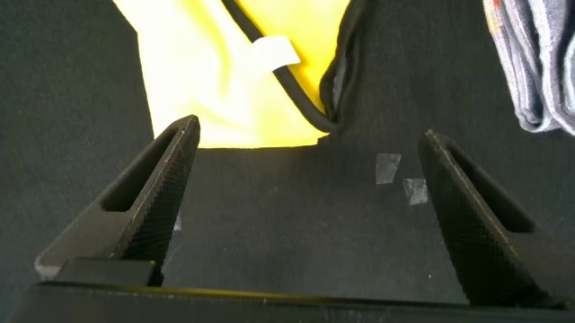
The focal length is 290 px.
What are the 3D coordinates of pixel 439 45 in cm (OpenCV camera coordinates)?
(12.3, -8.9, 22.4)

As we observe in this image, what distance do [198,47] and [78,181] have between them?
0.183m

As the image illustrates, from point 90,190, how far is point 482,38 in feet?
1.170

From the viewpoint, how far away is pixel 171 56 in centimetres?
18.3

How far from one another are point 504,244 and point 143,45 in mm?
220

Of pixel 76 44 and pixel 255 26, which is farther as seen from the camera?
pixel 76 44

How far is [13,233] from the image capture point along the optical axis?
0.925 ft

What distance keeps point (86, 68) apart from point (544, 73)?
0.364 metres

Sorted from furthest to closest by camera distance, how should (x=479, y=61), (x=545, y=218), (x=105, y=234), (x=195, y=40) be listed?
1. (x=545, y=218)
2. (x=479, y=61)
3. (x=195, y=40)
4. (x=105, y=234)

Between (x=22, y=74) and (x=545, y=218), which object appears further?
(x=545, y=218)

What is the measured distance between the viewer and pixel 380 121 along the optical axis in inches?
9.56

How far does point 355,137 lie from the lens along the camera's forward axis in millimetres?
247

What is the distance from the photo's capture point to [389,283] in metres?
0.288

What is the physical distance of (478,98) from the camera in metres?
0.234

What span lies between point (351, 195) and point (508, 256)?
0.193 metres

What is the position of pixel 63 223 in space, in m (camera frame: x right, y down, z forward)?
(-0.211, 0.062, 0.278)

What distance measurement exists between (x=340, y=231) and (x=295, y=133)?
0.425 feet

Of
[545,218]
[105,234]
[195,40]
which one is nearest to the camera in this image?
[105,234]

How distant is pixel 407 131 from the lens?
0.244 metres

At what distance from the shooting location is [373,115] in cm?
24.1

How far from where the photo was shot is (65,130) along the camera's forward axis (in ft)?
0.825

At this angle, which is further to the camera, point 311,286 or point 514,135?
point 311,286

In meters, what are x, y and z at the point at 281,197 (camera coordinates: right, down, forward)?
(0.000, 0.034, 0.265)
